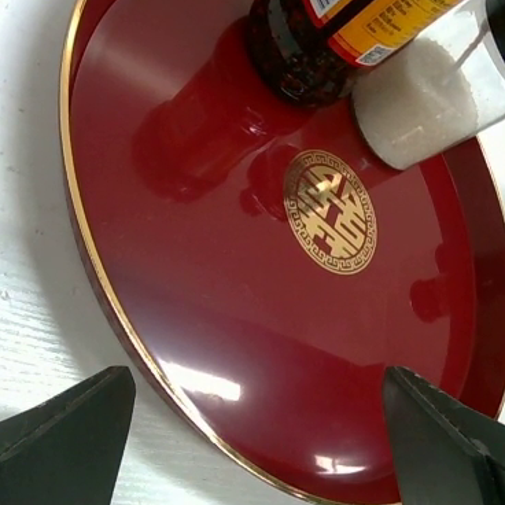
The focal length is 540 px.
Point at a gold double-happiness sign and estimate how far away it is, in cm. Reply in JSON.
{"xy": [330, 209], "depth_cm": 28.5}
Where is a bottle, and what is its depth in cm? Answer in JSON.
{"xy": [317, 33], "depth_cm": 24.0}
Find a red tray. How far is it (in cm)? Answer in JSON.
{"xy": [269, 266], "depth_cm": 25.0}
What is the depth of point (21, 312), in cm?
17.8
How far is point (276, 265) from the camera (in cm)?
25.3
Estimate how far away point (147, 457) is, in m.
0.195
